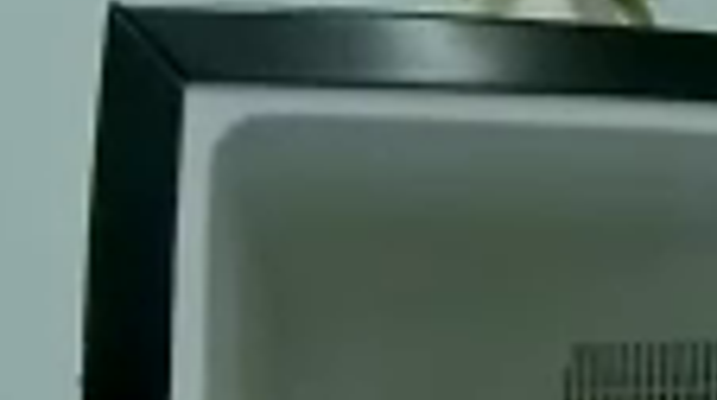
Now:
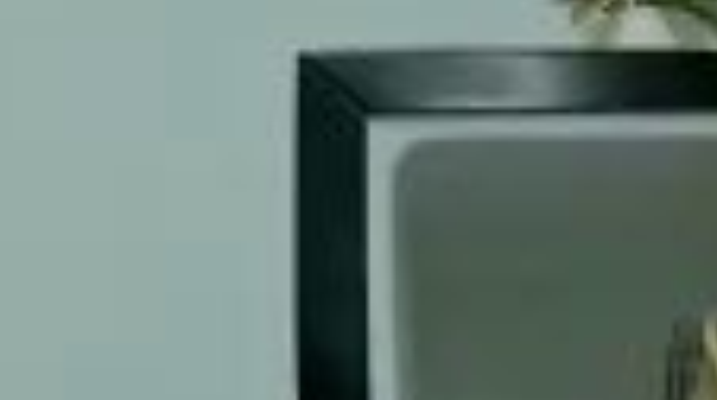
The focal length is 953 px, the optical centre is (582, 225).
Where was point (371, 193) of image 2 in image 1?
[186, 173]
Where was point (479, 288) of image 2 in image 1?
[353, 295]
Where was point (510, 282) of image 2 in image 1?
[390, 289]
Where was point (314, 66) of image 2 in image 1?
[128, 20]
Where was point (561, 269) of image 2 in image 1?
[447, 277]
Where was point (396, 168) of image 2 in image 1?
[221, 144]
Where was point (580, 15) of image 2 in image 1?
out of view
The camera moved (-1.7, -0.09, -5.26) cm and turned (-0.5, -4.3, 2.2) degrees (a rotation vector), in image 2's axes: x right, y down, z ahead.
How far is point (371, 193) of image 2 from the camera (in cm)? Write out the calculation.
In image 1: (186, 173)
Lens distortion: too large to triangulate
Depth by eye ≈ 28.2 cm
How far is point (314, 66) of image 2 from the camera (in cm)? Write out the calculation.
In image 1: (128, 20)
Lens distortion: too large to triangulate
Depth by eye ≈ 28.7 cm
